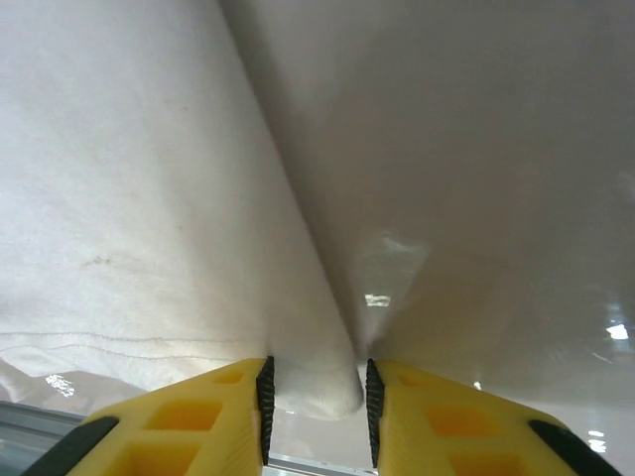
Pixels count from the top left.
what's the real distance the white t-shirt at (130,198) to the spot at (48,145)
0.019 m.
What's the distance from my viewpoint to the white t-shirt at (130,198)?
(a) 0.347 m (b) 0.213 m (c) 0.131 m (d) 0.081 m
d
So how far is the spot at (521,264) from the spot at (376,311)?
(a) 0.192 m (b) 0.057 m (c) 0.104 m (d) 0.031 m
d
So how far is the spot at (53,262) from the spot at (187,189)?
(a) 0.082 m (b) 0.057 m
b
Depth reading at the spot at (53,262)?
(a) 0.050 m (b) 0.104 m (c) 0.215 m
b
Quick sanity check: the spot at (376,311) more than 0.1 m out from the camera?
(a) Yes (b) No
b
